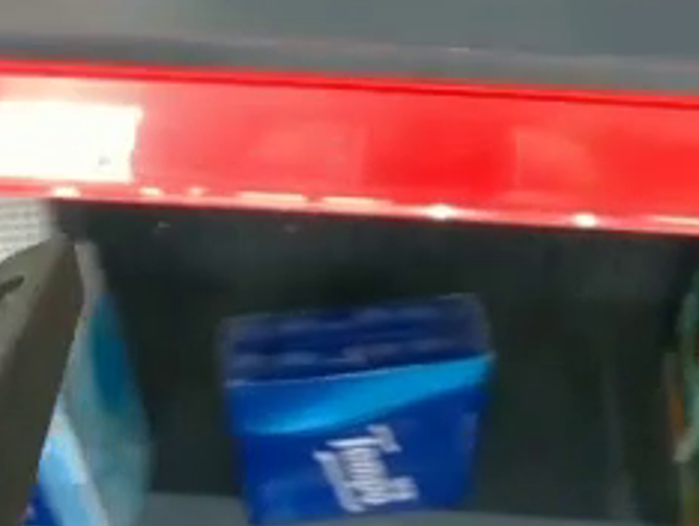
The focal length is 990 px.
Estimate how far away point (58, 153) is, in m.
0.30
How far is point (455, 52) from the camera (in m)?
0.29
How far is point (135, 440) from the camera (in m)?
0.67
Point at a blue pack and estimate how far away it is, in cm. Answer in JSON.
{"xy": [356, 384], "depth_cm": 57.0}
